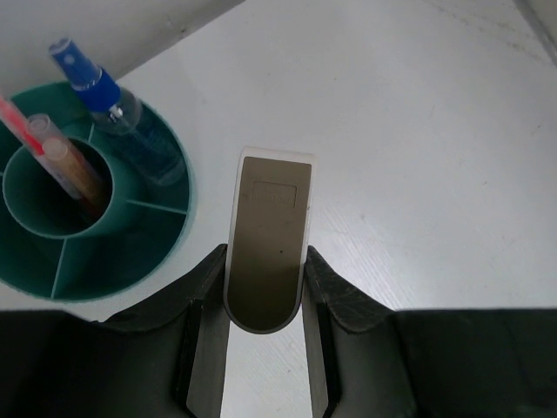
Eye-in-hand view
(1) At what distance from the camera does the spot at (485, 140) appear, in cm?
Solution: 37.5 centimeters
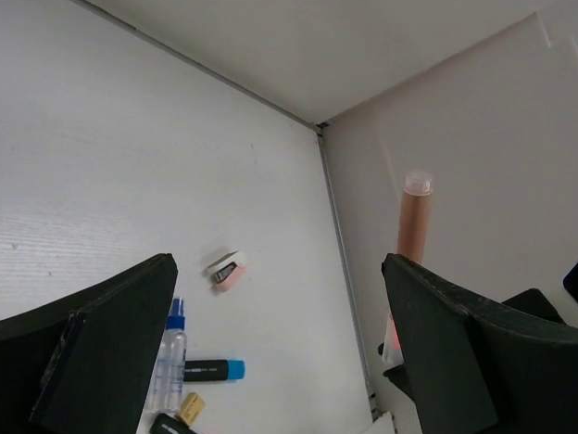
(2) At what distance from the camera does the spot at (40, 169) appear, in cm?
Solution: 38.7 centimeters
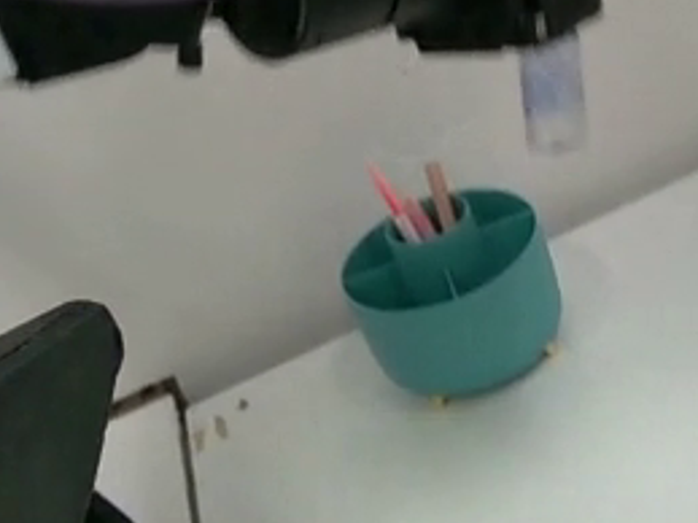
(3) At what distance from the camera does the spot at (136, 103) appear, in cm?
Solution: 81.1 centimeters
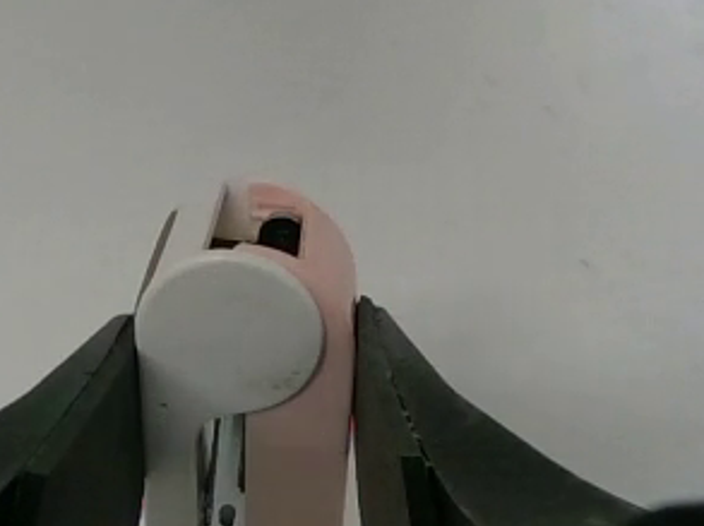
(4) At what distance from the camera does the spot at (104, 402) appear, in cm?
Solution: 10.7 centimeters
